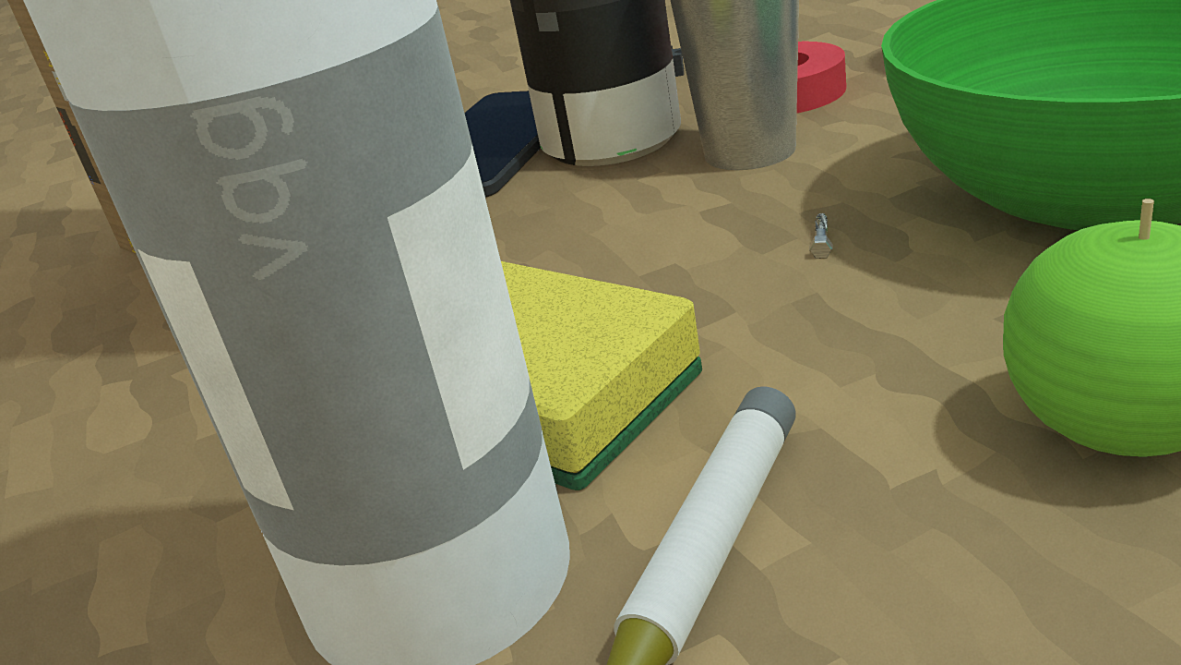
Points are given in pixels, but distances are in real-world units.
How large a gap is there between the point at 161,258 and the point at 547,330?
0.495 feet

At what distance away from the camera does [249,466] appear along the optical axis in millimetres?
227

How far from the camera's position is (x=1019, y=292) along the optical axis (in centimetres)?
27.3

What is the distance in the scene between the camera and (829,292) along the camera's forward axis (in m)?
0.38

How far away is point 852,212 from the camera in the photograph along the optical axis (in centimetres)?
43.2

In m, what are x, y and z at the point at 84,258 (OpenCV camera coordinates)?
(-0.273, -0.040, 0.545)

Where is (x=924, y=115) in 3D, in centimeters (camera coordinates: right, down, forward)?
(12.1, -7.8, 36.6)

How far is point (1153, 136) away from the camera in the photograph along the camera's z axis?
31.5 centimetres

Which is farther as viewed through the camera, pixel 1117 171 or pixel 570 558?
pixel 1117 171

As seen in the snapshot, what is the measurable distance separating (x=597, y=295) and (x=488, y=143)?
0.24 metres

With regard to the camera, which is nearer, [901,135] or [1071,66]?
[1071,66]

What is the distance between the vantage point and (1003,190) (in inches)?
14.24

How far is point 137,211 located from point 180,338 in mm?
32

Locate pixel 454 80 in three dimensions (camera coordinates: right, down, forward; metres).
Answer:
(-0.029, -0.054, 0.215)

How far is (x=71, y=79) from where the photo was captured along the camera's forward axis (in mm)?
184

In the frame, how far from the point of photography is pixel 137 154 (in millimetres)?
185

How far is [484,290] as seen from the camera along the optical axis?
0.23 m

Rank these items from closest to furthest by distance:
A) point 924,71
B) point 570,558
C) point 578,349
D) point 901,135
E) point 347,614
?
point 347,614, point 570,558, point 578,349, point 924,71, point 901,135

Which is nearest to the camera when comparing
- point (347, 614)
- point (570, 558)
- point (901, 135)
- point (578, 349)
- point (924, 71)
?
point (347, 614)

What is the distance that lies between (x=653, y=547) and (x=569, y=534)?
0.03m

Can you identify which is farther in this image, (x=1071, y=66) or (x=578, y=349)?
(x=1071, y=66)

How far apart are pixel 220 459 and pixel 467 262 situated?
181mm

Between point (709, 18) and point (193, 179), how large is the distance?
31.5 centimetres
